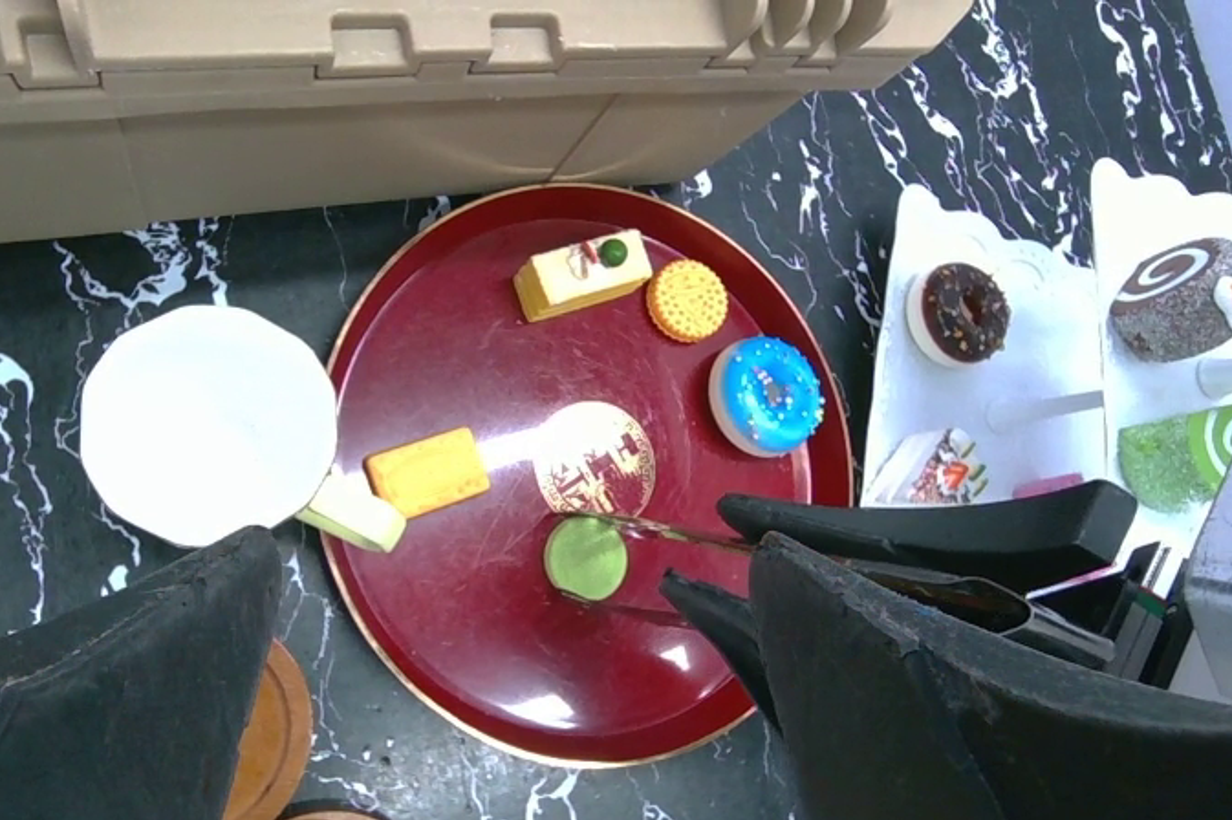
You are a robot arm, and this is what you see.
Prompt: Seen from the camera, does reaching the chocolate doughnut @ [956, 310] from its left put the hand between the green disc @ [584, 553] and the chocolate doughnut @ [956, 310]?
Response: Yes.

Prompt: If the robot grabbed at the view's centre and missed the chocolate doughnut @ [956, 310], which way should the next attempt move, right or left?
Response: Right.

